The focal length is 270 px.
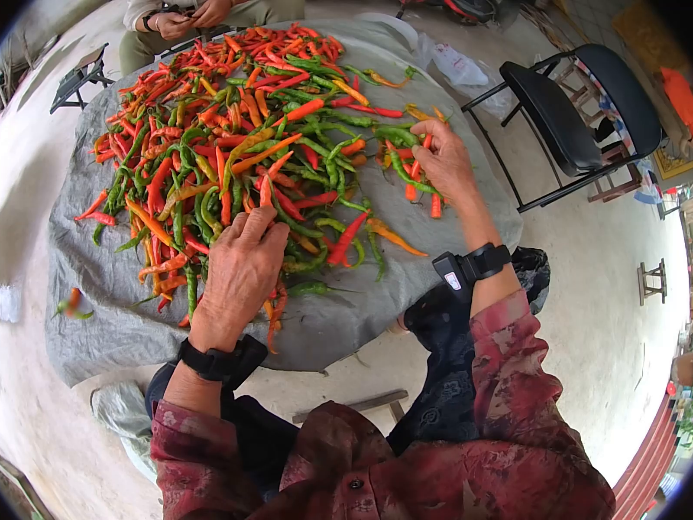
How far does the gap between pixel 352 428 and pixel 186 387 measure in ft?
0.920

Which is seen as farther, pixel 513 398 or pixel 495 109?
pixel 495 109

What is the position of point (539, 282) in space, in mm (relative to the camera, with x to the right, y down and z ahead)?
(677, 73, 753)

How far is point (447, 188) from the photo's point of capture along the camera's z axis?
0.288 meters

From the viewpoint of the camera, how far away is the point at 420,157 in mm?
315

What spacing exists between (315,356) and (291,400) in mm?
461

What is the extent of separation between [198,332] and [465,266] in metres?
0.314

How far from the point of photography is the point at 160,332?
0.272 meters

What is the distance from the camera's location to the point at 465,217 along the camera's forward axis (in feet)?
0.952

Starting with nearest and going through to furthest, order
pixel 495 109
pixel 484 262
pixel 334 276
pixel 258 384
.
pixel 484 262, pixel 334 276, pixel 258 384, pixel 495 109

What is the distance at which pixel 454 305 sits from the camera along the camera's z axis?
0.370 meters

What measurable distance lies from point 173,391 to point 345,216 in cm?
31.5

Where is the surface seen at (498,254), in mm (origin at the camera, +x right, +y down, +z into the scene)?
(176, -8, 272)

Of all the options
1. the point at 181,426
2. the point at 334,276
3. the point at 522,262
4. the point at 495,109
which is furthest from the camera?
the point at 495,109

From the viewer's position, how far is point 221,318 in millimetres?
235

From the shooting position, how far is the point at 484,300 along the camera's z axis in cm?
28.5

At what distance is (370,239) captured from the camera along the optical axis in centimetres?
37.0

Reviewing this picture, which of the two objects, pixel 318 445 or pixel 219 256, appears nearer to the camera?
pixel 219 256

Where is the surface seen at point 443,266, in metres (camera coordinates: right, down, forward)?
(0.122, 0.008, 0.320)

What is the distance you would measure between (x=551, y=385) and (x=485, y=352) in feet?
0.324

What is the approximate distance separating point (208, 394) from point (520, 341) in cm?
34.9

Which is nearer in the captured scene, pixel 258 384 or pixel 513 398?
pixel 513 398

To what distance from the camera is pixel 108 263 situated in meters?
0.301
